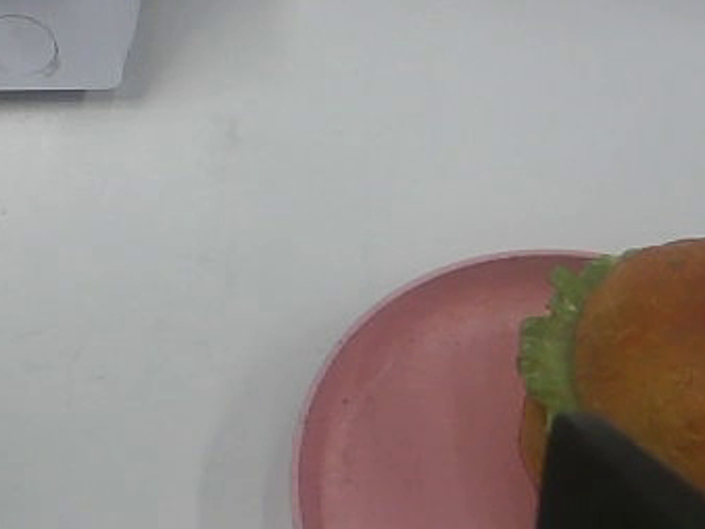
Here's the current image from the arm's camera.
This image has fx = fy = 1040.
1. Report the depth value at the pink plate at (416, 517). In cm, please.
About 36.6 cm.
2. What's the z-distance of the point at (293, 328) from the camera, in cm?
42.6 cm from the camera.
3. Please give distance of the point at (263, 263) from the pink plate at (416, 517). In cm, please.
I'd say 13.3 cm.
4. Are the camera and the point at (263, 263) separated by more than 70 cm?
nope
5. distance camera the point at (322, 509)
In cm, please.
Its depth is about 36.4 cm.
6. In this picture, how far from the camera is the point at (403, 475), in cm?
About 37.6 cm from the camera.
